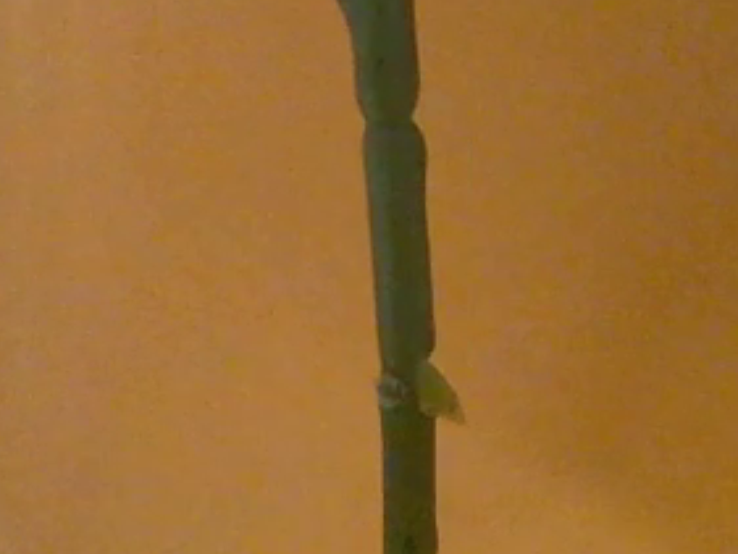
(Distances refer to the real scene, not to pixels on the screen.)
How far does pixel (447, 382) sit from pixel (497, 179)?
~24 mm
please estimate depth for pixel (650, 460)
~106 mm
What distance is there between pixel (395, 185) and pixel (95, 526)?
~92 mm
